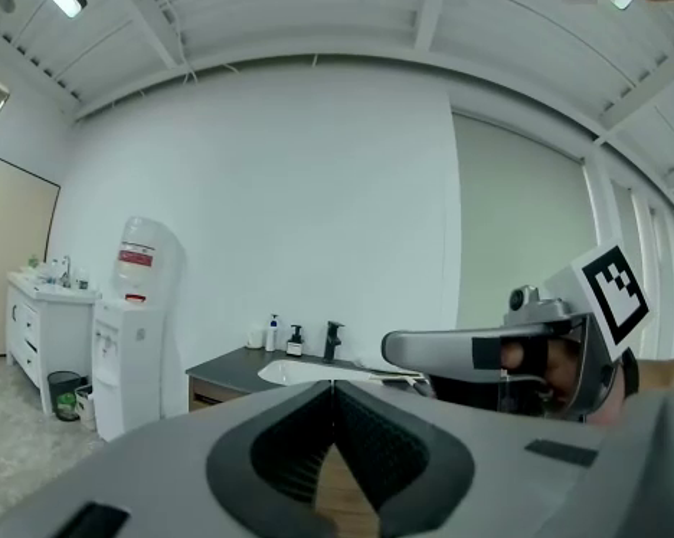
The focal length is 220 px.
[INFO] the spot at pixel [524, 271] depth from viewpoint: 118 centimeters.
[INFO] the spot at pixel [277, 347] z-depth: 102 centimeters.
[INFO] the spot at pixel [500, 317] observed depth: 114 centimeters.
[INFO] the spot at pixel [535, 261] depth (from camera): 119 centimeters.
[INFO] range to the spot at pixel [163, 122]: 135 centimeters.
